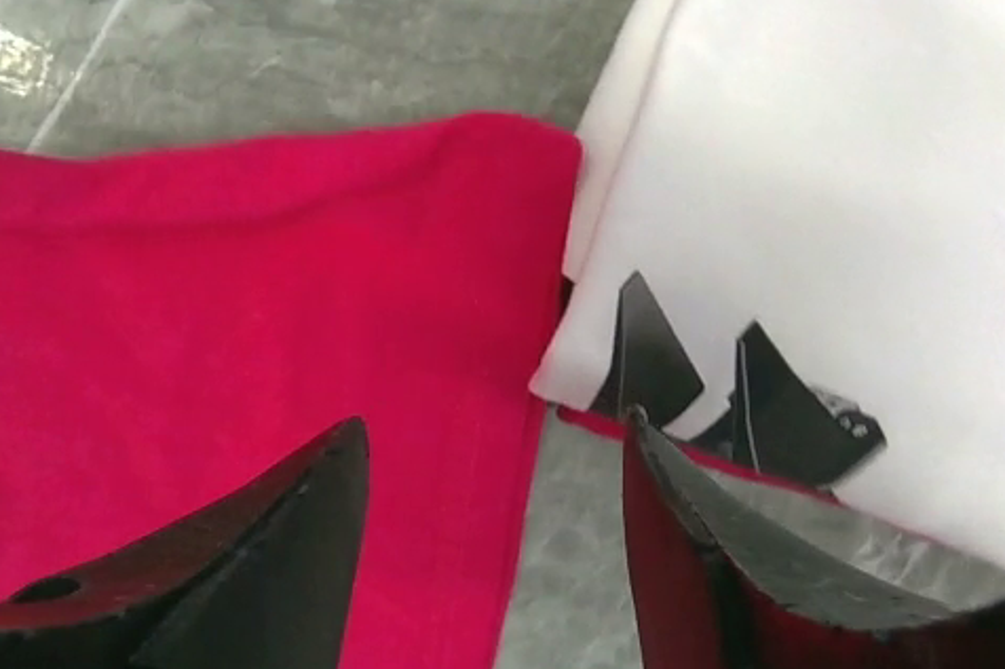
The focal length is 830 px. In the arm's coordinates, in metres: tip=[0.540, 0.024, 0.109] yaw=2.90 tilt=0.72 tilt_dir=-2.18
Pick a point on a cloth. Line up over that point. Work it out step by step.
Cloth: pixel (864, 195)
Where the gripper would land: (408, 339)
Error right in the image ~ 0.106 m
Error up in the image ~ 0.041 m
Image right, in the arm's axes = (cos(yaw), sin(yaw)) = (cos(2.90), sin(2.90)) = (-0.971, 0.239)
Image up, in the arm's axes = (-sin(yaw), cos(yaw)) = (-0.239, -0.971)
Move = error right * image right + error up * image up = 0.106 * (-0.971, 0.239) + 0.041 * (-0.239, -0.971) = (-0.113, -0.014) m
New position = tip + move = (0.540, 0.024) + (-0.113, -0.014) = (0.427, 0.010) m
Length of the move = sqrt((-0.113)**2 + (-0.014)**2) = 0.114 m
Lined up to begin with (within 0.02 m)? 0.114 >= 0.02, so no
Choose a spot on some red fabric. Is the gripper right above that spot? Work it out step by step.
Red fabric: pixel (79, 347)
Where the gripper would land: (408, 339)
Error right in the image ~ -0.083 m
Error up in the image ~ 0.003 m
Image right, in the arm's axes = (cos(yaw), sin(yaw)) = (cos(2.90), sin(2.90)) = (-0.971, 0.239)
Image up, in the arm's axes = (-sin(yaw), cos(yaw)) = (-0.239, -0.971)
Move = error right * image right + error up * image up = -0.083 * (-0.971, 0.239) + 0.003 * (-0.239, -0.971) = (0.080, -0.023) m
New position = tip + move = (0.540, 0.024) + (0.080, -0.023) = (0.620, 0.001) m
Length of the move = sqrt(0.080**2 + (-0.023)**2) = 0.083 m
Lined up (within 0.02 m)? 0.083 >= 0.02, so no
